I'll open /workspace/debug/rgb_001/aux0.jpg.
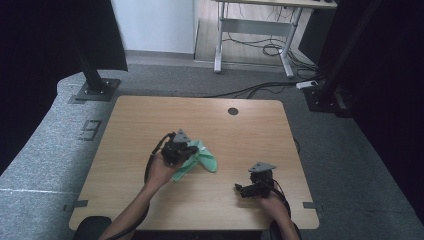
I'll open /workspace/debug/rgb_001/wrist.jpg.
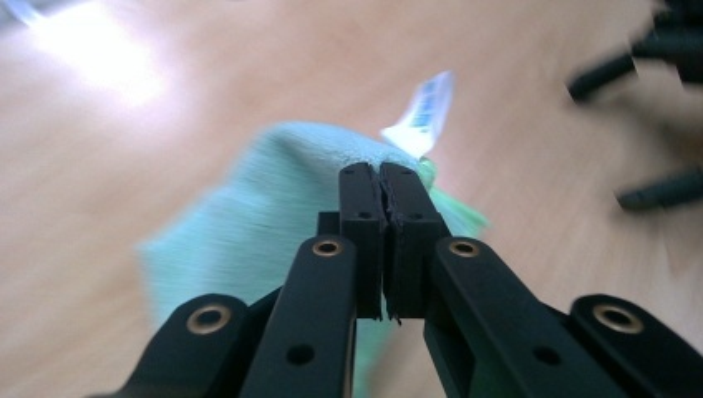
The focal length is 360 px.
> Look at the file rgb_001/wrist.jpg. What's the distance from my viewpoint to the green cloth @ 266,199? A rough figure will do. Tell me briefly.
22 centimetres.
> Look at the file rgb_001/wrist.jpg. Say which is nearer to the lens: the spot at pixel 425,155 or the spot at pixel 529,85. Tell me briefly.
Should be the spot at pixel 425,155.
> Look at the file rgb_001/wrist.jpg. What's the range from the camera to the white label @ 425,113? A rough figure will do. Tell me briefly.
Its depth is about 26 centimetres.
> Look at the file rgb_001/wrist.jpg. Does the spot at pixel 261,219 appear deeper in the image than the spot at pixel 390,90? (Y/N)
N
